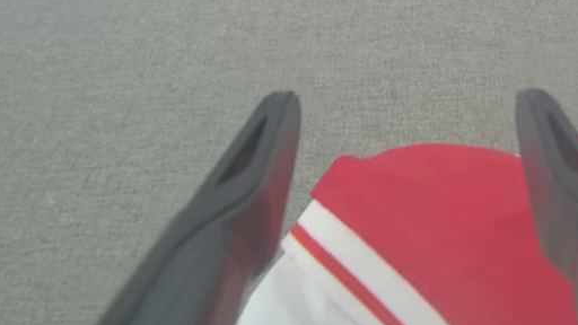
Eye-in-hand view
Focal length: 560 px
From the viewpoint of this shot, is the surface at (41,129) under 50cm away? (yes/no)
yes

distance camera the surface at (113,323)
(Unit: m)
0.073m

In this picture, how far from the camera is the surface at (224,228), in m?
0.082m

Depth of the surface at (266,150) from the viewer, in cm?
9.3cm

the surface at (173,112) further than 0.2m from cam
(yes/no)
yes

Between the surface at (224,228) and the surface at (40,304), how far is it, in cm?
16.9cm

